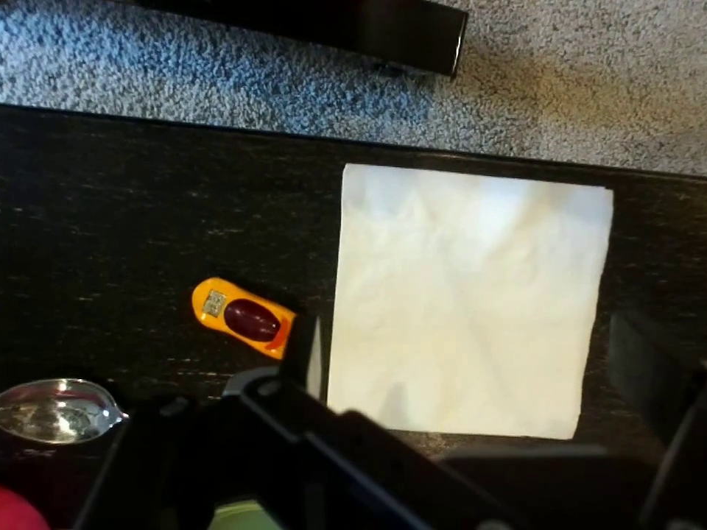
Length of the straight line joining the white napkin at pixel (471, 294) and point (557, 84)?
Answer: 0.521 m
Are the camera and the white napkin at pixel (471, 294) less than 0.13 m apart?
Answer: nope
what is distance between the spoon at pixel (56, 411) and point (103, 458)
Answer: 0.044 m
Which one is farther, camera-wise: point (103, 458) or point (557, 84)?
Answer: point (557, 84)
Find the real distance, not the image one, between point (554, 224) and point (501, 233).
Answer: 0.033 m
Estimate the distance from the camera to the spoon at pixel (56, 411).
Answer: 0.335 m
